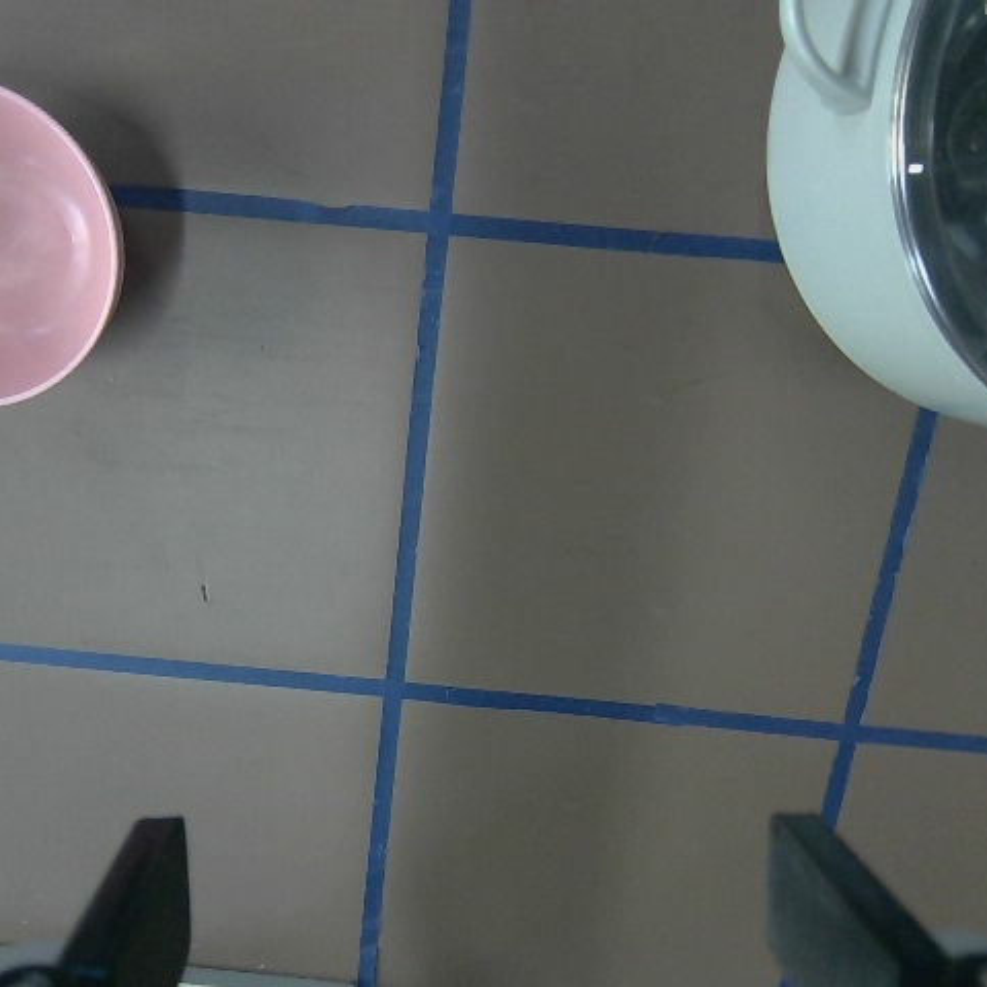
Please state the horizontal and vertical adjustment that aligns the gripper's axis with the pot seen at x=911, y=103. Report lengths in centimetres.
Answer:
right: 15.1 centimetres; up: 16.7 centimetres
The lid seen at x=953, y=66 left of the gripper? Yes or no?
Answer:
no
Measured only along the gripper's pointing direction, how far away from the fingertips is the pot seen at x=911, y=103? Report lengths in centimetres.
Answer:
roughly 15.8 centimetres
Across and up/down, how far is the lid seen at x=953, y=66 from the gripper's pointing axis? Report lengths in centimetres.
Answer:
right: 16.9 centimetres; up: 18.2 centimetres
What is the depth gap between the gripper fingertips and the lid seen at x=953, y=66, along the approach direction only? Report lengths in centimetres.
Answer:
roughly 16.8 centimetres
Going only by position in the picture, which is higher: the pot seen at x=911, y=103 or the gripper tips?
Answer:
the pot seen at x=911, y=103
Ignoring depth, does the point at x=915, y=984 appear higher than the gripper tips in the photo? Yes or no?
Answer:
no
